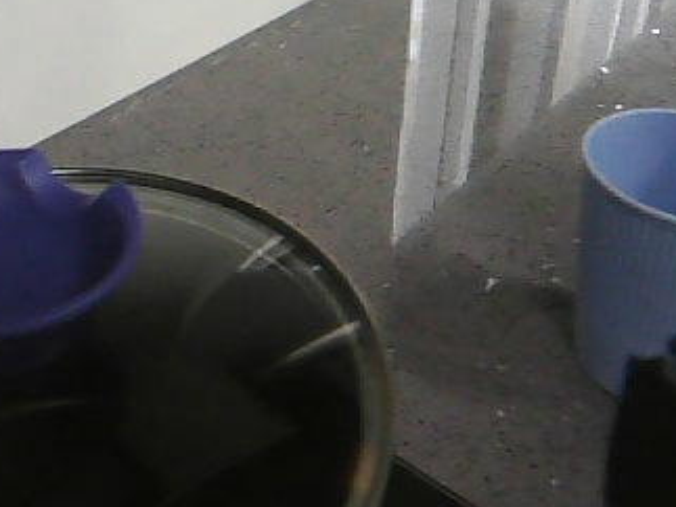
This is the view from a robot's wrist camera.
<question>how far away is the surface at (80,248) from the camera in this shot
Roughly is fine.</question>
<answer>approx. 9in</answer>
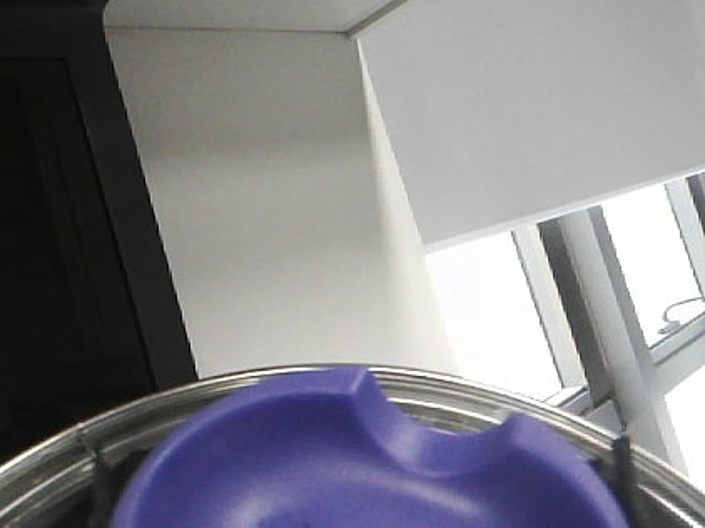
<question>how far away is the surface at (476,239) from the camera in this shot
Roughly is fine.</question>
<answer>approx. 45in</answer>
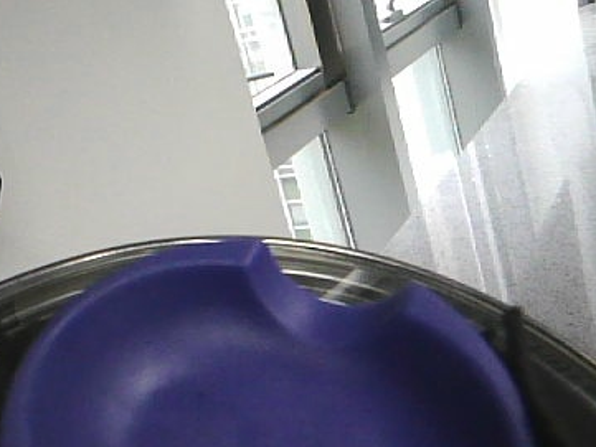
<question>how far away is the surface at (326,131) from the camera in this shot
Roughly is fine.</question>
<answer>approx. 66in</answer>
